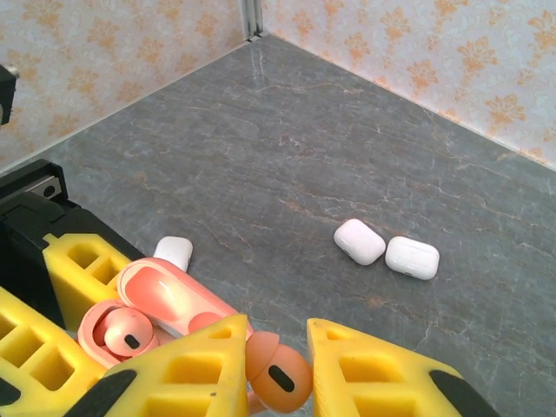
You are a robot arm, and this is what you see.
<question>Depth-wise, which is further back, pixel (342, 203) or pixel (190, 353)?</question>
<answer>pixel (342, 203)</answer>
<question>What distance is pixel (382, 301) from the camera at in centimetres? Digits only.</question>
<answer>38.5</answer>
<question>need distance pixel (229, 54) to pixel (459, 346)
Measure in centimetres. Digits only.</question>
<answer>66.6</answer>
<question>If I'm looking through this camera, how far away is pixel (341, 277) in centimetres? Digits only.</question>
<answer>40.5</answer>
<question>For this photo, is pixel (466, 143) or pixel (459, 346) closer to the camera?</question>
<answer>pixel (459, 346)</answer>
